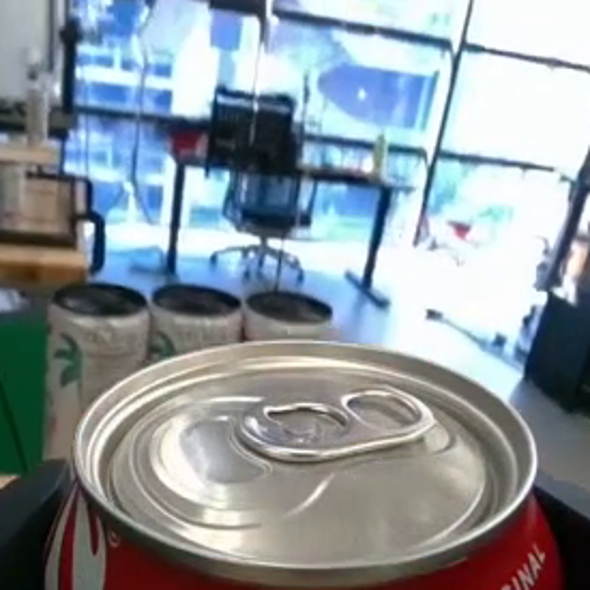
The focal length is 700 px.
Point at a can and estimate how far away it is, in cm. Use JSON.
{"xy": [194, 312], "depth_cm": 40.6}
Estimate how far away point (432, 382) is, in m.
0.10
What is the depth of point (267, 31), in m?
4.04
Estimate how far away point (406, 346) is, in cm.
368.0
